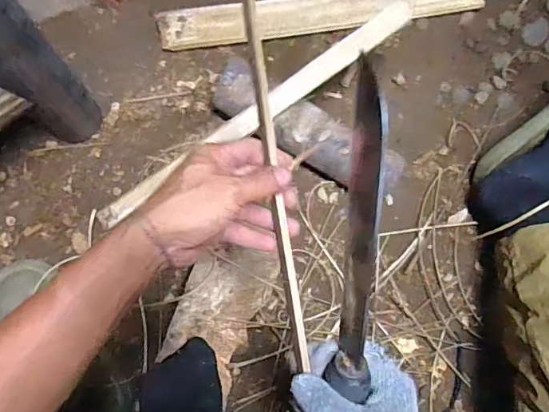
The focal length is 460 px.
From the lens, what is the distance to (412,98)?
70.0cm

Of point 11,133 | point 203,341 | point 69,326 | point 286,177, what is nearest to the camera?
point 69,326

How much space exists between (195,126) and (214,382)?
0.357 m

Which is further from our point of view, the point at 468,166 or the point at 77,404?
the point at 468,166

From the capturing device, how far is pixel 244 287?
0.586 meters

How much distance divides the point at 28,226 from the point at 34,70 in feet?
0.785

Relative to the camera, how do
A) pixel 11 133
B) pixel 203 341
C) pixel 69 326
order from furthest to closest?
1. pixel 11 133
2. pixel 203 341
3. pixel 69 326

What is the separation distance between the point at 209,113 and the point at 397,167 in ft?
0.917

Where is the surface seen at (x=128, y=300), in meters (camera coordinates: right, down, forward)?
(-0.098, 0.064, 0.307)

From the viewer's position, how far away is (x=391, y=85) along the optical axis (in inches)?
27.59

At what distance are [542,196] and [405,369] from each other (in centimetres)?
29.6

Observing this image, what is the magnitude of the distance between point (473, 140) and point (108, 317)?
0.594m

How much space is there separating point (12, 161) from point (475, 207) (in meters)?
0.655

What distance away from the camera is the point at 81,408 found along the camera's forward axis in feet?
1.918

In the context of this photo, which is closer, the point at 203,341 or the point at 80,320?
the point at 80,320

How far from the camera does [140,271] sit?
0.306m

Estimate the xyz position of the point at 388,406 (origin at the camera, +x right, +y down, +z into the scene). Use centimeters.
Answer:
(8.5, 15.0, 32.6)

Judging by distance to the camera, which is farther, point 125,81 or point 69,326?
point 125,81

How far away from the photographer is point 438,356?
0.633m

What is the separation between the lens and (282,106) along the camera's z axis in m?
0.617

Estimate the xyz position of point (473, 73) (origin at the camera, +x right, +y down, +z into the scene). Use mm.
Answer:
(302, -197, 714)

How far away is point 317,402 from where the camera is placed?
1.066 feet

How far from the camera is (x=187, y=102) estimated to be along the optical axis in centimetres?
68.4
